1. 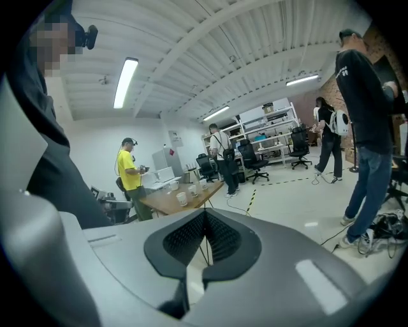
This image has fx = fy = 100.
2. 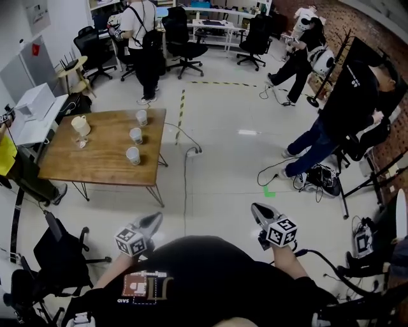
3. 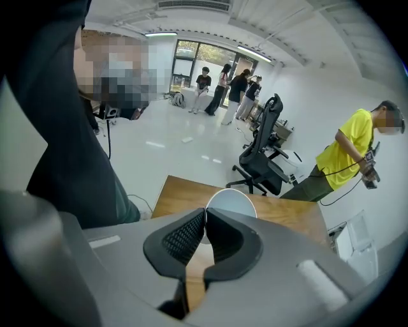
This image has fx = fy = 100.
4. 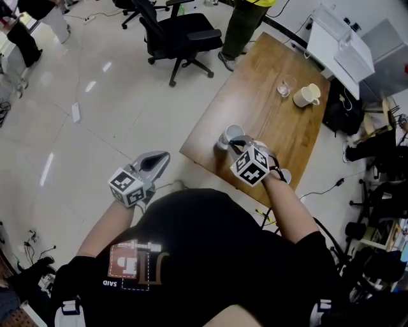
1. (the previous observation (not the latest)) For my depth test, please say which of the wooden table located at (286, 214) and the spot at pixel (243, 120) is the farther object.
Out of the wooden table located at (286, 214) and the spot at pixel (243, 120), the one further from the camera is the spot at pixel (243, 120).
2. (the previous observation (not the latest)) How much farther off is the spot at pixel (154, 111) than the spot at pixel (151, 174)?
The range offset of the spot at pixel (154, 111) beyond the spot at pixel (151, 174) is 120 cm.
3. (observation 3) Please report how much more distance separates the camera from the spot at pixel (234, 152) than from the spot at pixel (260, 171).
The extra depth of the spot at pixel (234, 152) over the spot at pixel (260, 171) is 95 cm.
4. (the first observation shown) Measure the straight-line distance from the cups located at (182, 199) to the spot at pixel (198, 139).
Going straight from the cups located at (182, 199) to the spot at pixel (198, 139) covers 369 cm.
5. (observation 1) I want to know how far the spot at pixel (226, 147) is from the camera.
The spot at pixel (226, 147) is at a depth of 191 cm.
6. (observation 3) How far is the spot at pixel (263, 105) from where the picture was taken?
The spot at pixel (263, 105) has a depth from the camera of 326 cm.
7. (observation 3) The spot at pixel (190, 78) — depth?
The spot at pixel (190, 78) lies at roughly 339 cm from the camera.
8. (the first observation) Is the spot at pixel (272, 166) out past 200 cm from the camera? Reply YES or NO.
YES
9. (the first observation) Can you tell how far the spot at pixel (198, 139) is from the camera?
In camera coordinates, the spot at pixel (198, 139) has a depth of 418 cm.
